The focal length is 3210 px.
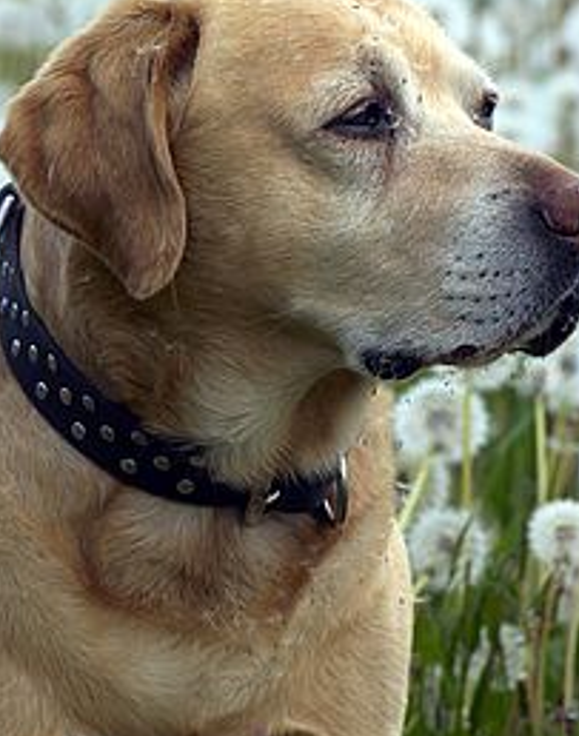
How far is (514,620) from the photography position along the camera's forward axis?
5.27 meters

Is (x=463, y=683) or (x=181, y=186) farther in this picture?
(x=463, y=683)

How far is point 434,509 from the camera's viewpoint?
542 centimetres

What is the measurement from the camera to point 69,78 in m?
4.21

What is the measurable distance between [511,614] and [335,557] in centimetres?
110

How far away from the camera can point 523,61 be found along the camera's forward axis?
8118 millimetres

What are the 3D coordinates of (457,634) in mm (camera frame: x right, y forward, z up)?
(271, 5164, -430)

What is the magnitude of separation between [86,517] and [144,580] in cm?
11

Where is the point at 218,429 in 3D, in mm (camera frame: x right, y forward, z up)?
(-94, 4249, -81)

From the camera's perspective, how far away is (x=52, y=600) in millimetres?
4085

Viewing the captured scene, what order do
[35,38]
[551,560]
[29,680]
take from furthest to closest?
[35,38]
[551,560]
[29,680]

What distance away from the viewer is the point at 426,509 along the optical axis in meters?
5.44

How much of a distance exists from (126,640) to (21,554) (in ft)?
0.57

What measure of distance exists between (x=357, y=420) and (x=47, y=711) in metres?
0.62

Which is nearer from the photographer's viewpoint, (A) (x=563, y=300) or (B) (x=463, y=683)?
(A) (x=563, y=300)

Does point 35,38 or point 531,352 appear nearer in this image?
point 531,352

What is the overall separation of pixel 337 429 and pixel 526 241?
433mm

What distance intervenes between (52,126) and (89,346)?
0.29 meters

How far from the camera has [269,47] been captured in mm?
4236

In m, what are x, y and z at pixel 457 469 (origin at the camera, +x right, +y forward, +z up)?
(0.31, 5.90, -0.19)

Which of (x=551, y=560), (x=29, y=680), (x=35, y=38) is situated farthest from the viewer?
(x=35, y=38)

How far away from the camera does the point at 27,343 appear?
13.7 feet

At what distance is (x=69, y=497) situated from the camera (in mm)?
4160
